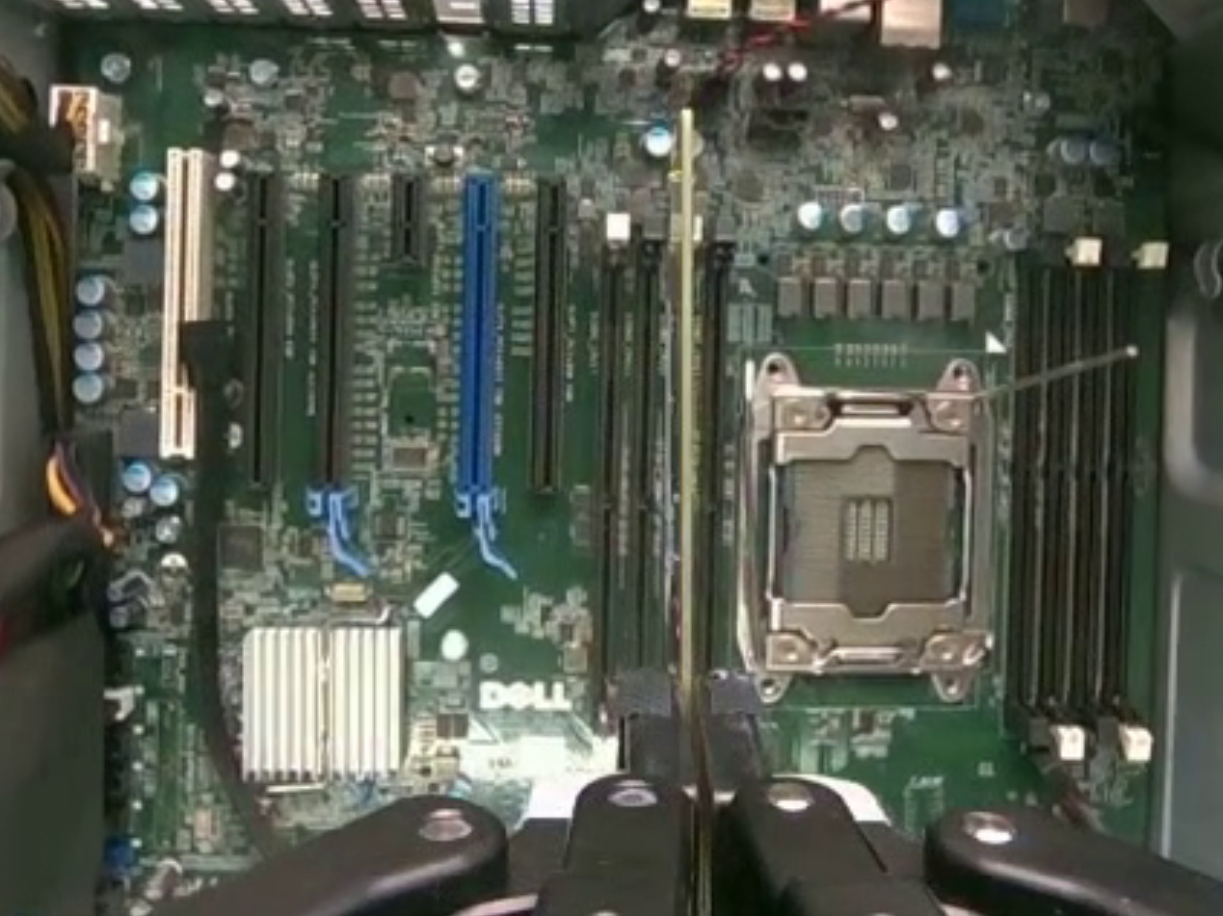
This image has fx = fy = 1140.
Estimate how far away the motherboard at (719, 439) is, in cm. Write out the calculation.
True size: about 30.4 cm
Edge pixels: (121, 470), (1157, 418)
Apparent size = sqrt((1157 - 121)^2 + (470 - 418)^2) = 1037 px
Depth = focal length * true size / apparent size = 1140 * 30.4 / 1037 = 33.4 cm
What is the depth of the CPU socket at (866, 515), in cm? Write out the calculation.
True size: about 8.2 cm
Edge pixels: (864, 670), (869, 390)
Apparent size = sqrt((869 - 864)^2 + (670 - 390)^2) = 280 px
Depth = focal length * true size / apparent size = 1140 * 8.2 / 280 = 33.4 cm
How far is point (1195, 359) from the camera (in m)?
0.337
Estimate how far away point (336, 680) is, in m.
0.319
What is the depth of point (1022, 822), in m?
0.103
